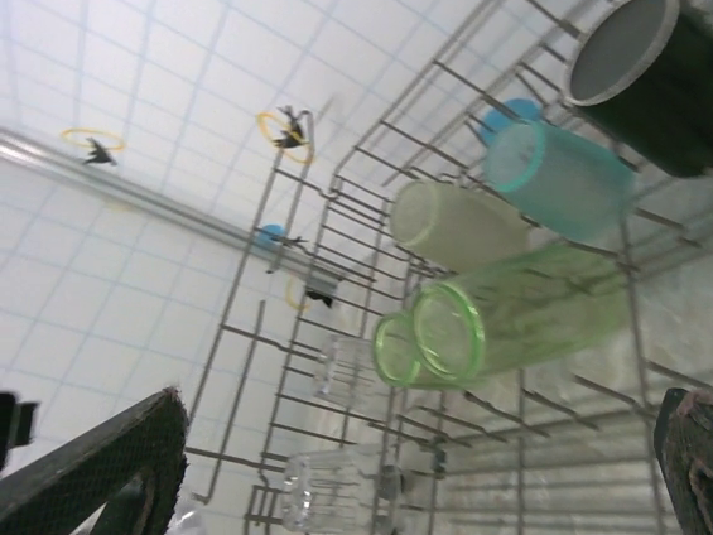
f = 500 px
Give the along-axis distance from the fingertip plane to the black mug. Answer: About 21.0 centimetres
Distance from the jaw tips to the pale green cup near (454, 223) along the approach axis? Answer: About 30.6 centimetres
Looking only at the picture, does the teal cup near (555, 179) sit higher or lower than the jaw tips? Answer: Higher
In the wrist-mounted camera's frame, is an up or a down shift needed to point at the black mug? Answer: Up
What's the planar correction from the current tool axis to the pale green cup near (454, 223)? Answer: 3.3 centimetres right, then 9.8 centimetres down
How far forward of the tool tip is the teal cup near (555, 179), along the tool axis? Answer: About 25.5 centimetres
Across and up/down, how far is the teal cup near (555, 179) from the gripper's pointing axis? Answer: 9.6 centimetres right, then 4.1 centimetres down
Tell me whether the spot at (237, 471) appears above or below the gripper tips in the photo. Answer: Below
